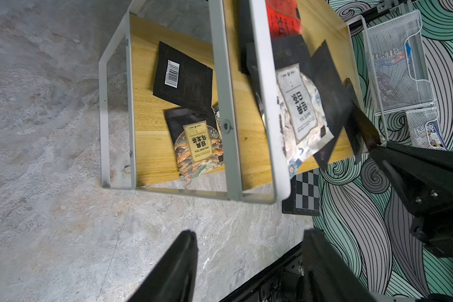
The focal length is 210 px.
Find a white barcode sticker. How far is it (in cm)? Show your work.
Location: (172, 72)
Endpoints: (170, 86), (174, 62)
Size in pixels = sqrt((174 - 170)**2 + (86 - 62)**2) = 24 px
Actual size ~ 3.4 cm
Depth = focal length * actual size / size in pixels = 210 * 3.4 / 24 = 29.8 cm
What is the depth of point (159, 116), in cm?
26.4
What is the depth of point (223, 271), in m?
0.474
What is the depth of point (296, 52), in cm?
16.3
